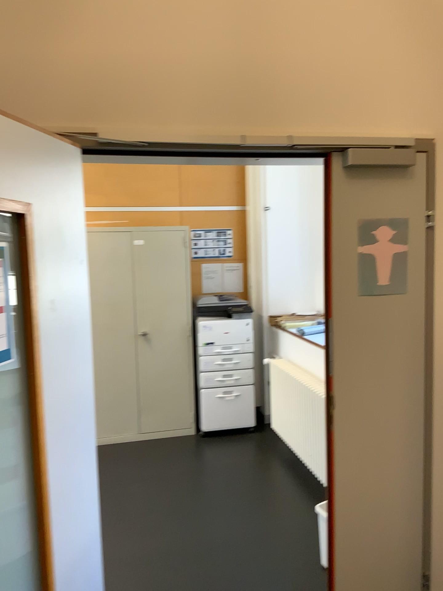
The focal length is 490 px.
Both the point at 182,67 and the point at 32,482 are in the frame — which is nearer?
the point at 32,482

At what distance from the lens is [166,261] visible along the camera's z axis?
4344mm

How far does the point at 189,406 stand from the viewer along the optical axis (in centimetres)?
449

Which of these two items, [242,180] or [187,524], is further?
[242,180]

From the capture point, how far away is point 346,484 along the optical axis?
6.52ft

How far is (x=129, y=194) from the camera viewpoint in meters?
4.73

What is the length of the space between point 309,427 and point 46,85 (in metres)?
2.77

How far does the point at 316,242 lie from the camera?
4.67 meters

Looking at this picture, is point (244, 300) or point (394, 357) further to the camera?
point (244, 300)

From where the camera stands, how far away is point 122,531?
2.86 metres

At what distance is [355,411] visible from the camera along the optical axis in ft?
6.41

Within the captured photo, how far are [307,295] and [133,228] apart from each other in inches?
68.0

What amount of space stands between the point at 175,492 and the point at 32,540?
2155 mm

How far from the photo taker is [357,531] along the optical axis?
78.9 inches

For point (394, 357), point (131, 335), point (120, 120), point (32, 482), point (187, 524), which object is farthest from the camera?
point (131, 335)

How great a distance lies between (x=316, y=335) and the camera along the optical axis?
3.89m

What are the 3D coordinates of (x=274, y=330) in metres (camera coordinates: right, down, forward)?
(0.49, 0.37, 4.47)

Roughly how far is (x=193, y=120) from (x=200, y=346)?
2.80 m

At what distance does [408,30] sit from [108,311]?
10.4 feet

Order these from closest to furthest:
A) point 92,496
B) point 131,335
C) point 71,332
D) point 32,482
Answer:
point 32,482 → point 71,332 → point 92,496 → point 131,335

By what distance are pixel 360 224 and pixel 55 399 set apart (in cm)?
125

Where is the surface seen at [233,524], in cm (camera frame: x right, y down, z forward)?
(7, 140, 293)

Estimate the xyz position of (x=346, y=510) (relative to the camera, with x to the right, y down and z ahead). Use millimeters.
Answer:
(507, 893, 1990)
